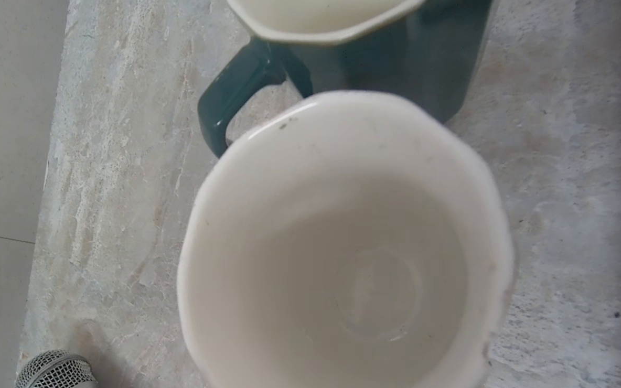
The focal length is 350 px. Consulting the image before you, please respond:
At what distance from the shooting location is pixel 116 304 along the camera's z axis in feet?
0.787

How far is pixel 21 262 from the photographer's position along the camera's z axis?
32.6cm

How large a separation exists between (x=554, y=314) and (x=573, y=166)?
6.2 centimetres

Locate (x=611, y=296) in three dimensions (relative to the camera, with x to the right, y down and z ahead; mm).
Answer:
(121, 41, 161)

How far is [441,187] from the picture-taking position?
88 millimetres

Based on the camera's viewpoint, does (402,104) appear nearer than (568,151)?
Yes

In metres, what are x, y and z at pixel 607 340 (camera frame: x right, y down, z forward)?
(0.119, 0.057, 0.157)

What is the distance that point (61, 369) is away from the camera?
0.653 feet

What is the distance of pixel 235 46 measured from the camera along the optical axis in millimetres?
264

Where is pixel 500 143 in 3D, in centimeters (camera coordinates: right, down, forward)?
(8.8, -2.0, 19.2)

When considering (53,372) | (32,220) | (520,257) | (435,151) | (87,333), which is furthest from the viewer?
(32,220)

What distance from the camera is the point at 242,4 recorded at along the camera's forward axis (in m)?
0.116

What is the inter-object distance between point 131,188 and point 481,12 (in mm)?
243

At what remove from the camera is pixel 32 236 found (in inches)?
13.41

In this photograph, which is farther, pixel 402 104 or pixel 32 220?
pixel 32 220

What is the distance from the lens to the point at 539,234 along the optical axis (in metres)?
0.175

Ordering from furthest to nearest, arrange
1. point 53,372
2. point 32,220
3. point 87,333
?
point 32,220
point 87,333
point 53,372

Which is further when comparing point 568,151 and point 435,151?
point 568,151

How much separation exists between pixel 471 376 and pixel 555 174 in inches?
5.49

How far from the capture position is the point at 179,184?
249 mm

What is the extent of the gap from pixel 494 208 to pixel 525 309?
117 mm

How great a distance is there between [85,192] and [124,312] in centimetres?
11.0

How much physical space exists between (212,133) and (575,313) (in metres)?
0.166
